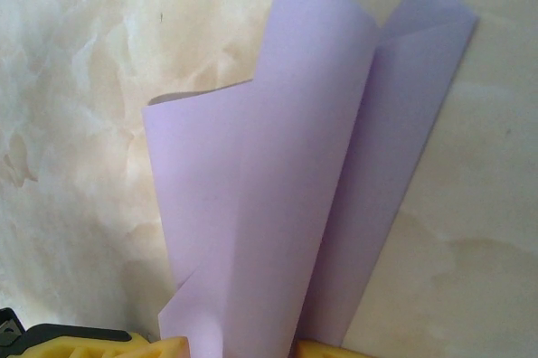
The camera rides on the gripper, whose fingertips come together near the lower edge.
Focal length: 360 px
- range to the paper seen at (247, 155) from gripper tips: 54 mm
